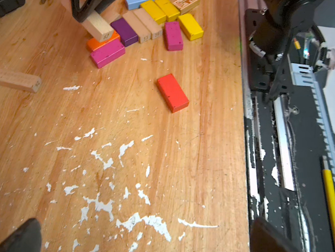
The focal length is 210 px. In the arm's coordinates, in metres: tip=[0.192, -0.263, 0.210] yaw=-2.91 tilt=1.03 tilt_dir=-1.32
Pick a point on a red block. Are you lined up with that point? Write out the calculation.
Red block: pixel (172, 92)
Spot straight below the gripper: (149, 241)
Offset right in the image ~ 0.040 m
Offset up in the image ~ 0.197 m
Image right, in the arm's axes = (cos(yaw), sin(yaw)) = (cos(-2.91), sin(-2.91)) = (-0.973, -0.230)
Image up, in the arm's axes = (-sin(yaw), cos(yaw)) = (0.230, -0.973)
Move = offset right * image right + offset up * image up = 0.040 * (-0.973, -0.230) + 0.197 * (0.230, -0.973) = (0.006, -0.201) m
New position = tip + move = (0.192, -0.263) + (0.006, -0.201) = (0.198, -0.464) m
Distance to move = sqrt(0.006**2 + (-0.201)**2) = 0.201 m
Lined up (within 0.02 m)? 0.201 >= 0.02, so no
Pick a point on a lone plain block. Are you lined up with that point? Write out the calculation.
Lone plain block: pixel (17, 81)
Spot straight below the gripper: (149, 241)
Offset right in the image ~ -0.224 m
Offset up in the image ~ 0.221 m
Image right, in the arm's axes = (cos(yaw), sin(yaw)) = (cos(-2.91), sin(-2.91)) = (-0.973, -0.230)
Image up, in the arm's axes = (-sin(yaw), cos(yaw)) = (0.230, -0.973)
Move = offset right * image right + offset up * image up = -0.224 * (-0.973, -0.230) + 0.221 * (0.230, -0.973) = (0.269, -0.164) m
New position = tip + move = (0.192, -0.263) + (0.269, -0.164) = (0.461, -0.427) m
Distance to move = sqrt(0.269**2 + (-0.164)**2) = 0.315 m
Lined up (within 0.02 m)? 0.315 >= 0.02, so no
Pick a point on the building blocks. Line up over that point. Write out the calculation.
Building blocks: pixel (146, 21)
Spot straight below the gripper: (149, 241)
Offset right in the image ~ -0.002 m
Offset up in the image ~ 0.362 m
Image right, in the arm's axes = (cos(yaw), sin(yaw)) = (cos(-2.91), sin(-2.91)) = (-0.973, -0.230)
Image up, in the arm's axes = (-sin(yaw), cos(yaw)) = (0.230, -0.973)
Move = offset right * image right + offset up * image up = -0.002 * (-0.973, -0.230) + 0.362 * (0.230, -0.973) = (0.085, -0.352) m
New position = tip + move = (0.192, -0.263) + (0.085, -0.352) = (0.277, -0.615) m
Distance to move = sqrt(0.085**2 + (-0.352)**2) = 0.362 m
Already lined up (within 0.02 m)? 0.362 >= 0.02, so no
